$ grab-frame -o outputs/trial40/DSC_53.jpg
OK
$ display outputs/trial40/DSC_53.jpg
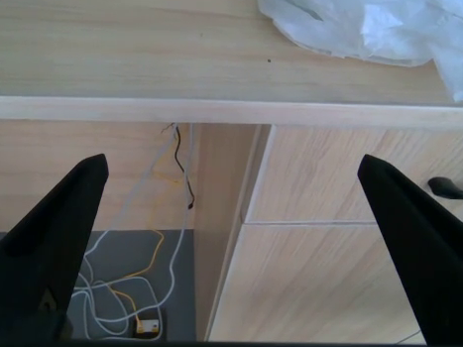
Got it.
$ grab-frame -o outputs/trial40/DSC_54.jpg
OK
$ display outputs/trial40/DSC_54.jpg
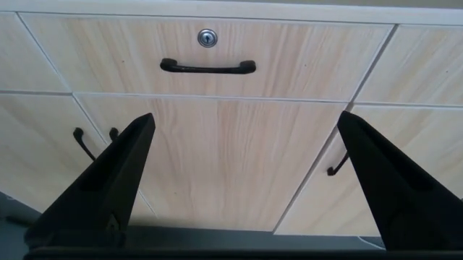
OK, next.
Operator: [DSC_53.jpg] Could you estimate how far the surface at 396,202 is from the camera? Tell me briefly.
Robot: About 108 millimeters from the camera.
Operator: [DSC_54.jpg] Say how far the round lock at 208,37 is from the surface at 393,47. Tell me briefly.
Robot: Looks like 211 millimeters.
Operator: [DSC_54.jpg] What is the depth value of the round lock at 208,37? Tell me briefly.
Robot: Around 249 millimeters.
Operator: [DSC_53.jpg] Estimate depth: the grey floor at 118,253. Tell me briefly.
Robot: 1103 millimeters.
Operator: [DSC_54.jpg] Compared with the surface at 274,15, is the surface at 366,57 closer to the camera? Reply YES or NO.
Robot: NO
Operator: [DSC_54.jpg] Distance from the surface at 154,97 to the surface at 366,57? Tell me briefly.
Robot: About 274 millimeters.
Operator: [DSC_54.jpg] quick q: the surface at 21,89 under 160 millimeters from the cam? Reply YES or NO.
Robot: NO
